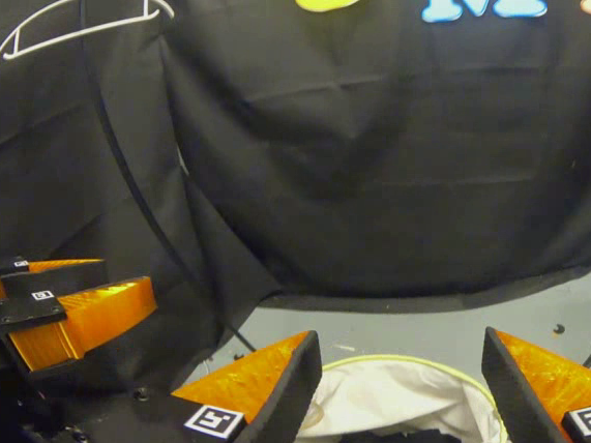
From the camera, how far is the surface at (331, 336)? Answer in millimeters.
1174 millimeters.
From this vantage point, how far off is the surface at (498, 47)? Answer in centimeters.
60.8 centimeters.
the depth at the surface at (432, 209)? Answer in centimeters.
90.4 centimeters.
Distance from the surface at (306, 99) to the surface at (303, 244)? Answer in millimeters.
523 millimeters.
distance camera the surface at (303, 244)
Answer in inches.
43.6 inches.
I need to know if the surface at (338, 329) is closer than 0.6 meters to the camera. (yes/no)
No.
